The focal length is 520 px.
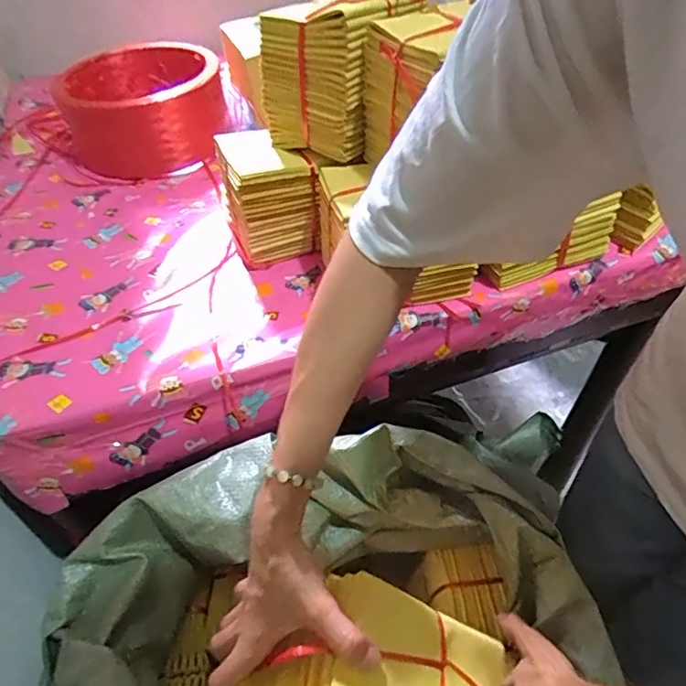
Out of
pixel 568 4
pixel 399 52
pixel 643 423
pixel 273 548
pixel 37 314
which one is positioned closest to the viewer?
pixel 568 4

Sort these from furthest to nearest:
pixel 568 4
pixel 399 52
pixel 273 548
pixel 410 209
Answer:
pixel 399 52 > pixel 273 548 > pixel 410 209 > pixel 568 4

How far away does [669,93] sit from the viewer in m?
0.234

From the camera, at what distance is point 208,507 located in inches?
19.59

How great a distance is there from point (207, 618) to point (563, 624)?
357 mm

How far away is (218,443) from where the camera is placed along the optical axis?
62.2cm

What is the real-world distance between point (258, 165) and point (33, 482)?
0.482 metres

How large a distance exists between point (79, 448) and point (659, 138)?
572 millimetres

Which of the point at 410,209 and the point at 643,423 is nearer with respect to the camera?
the point at 410,209

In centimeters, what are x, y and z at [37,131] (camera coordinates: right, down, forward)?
(-58.1, -40.3, 99.8)

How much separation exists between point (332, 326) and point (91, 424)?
0.324m

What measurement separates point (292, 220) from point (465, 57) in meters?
0.405

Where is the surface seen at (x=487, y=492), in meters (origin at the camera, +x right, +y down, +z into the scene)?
(0.140, 0.145, 0.509)

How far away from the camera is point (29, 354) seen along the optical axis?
59.0cm

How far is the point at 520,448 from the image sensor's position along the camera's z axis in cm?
101.3

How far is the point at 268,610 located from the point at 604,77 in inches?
15.32

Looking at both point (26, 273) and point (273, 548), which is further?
point (26, 273)

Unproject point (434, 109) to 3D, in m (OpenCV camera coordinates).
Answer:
(0.052, -0.133, 0.299)

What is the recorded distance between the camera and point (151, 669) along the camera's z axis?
19.10 inches

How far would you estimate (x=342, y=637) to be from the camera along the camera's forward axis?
353 millimetres

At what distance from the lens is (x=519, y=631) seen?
0.476 m

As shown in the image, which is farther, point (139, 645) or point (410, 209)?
point (139, 645)

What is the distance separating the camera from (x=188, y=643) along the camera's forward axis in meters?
0.552
